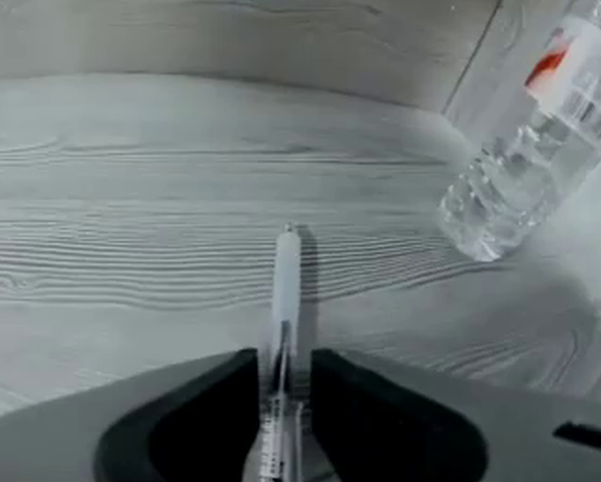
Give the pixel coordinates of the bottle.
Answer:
(559, 109)

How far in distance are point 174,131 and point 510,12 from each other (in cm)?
40.4

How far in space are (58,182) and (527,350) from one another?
0.312 metres

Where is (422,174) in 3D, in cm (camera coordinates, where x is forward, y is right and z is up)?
(24.0, 11.1, 5.9)

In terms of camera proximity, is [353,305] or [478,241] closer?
[353,305]

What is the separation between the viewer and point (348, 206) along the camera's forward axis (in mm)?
186

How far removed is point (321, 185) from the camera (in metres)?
0.193

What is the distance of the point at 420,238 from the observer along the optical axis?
18.6cm

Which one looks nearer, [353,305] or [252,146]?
[353,305]

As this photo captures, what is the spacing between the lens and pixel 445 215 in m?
0.192

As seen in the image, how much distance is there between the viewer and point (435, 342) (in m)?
0.139

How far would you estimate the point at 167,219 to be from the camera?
143 mm

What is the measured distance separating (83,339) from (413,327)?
0.510 ft

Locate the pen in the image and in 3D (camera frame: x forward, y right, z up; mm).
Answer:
[284,307], at (129, -7, -31)

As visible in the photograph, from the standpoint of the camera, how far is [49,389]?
8.0cm

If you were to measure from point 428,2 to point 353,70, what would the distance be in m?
0.119

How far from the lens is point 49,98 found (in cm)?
18.2

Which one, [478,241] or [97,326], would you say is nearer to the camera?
[97,326]

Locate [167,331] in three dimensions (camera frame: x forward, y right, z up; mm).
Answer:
(109, -56, -39)
